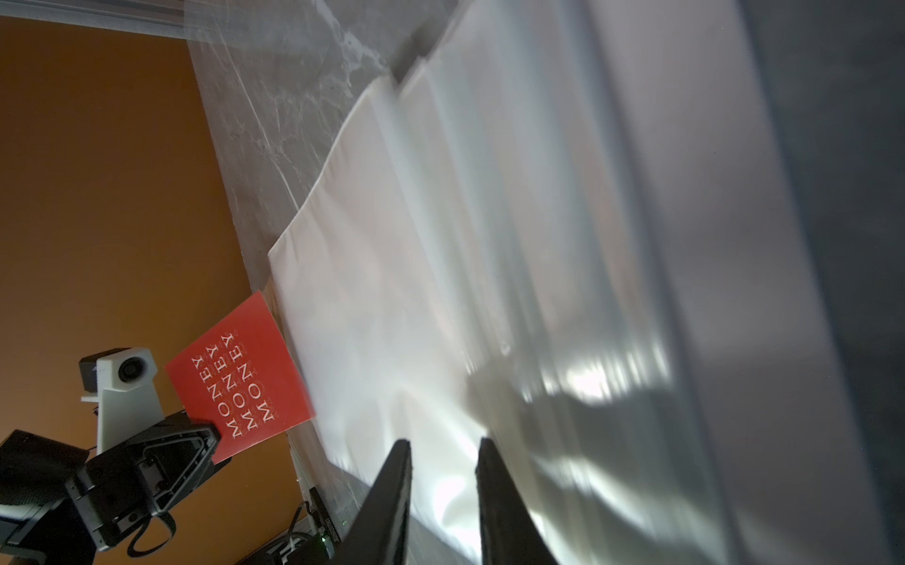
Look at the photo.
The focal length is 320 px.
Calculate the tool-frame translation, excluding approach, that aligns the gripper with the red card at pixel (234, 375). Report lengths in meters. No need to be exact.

left by 0.17 meters, down by 0.10 meters

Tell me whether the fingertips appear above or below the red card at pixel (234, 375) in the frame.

below

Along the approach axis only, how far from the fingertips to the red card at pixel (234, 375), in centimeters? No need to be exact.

13 centimeters

